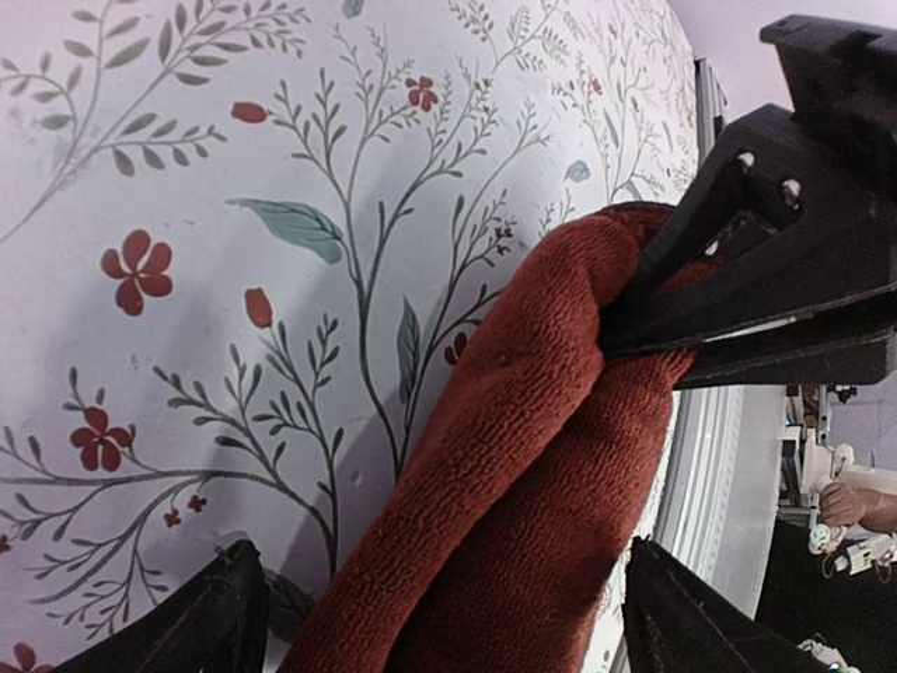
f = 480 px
gap fingertips the dark rust-red towel at <478, 574>: 0.4 inches
